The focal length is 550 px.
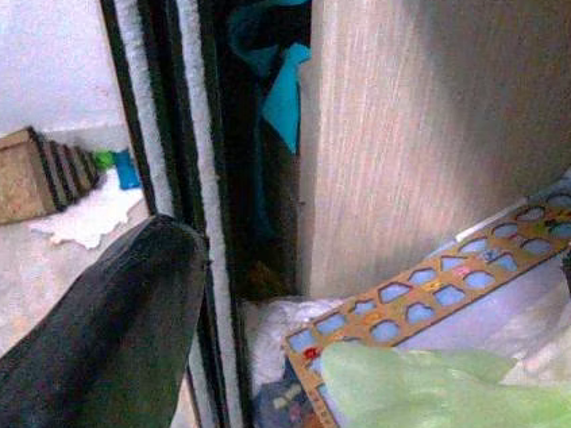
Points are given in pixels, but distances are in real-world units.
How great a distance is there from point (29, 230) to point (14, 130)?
243mm

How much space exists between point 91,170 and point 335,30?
3.114ft

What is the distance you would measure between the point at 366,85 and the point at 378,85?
1.1 centimetres

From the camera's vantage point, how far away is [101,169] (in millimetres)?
1273

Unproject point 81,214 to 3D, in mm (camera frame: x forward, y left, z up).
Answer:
(1171, 412, -1)

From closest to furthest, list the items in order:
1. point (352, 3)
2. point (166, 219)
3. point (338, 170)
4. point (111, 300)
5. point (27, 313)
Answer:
point (111, 300) → point (166, 219) → point (352, 3) → point (338, 170) → point (27, 313)

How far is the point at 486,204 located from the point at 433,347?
206mm

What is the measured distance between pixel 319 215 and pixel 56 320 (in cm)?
45.5

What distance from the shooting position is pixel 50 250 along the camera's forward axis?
1.103 m

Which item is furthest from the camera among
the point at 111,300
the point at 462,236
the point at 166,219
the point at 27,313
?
the point at 27,313

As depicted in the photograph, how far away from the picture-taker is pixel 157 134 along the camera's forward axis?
0.366 meters

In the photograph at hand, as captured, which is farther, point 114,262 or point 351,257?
point 351,257

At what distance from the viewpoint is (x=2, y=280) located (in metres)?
1.053

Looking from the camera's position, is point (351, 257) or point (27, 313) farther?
point (27, 313)

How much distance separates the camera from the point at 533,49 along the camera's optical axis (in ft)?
1.584

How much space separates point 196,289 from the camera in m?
0.100

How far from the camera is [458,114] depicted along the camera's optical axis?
49.6 cm

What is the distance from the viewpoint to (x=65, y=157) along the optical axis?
121.8cm

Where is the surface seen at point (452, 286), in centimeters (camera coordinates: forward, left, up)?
(52.5, -16.5, -7.2)

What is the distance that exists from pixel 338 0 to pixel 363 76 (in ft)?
0.221

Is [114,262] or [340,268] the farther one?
[340,268]

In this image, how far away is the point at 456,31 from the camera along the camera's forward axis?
1.436ft

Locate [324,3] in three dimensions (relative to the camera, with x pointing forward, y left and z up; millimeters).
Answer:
(387, -28, 148)
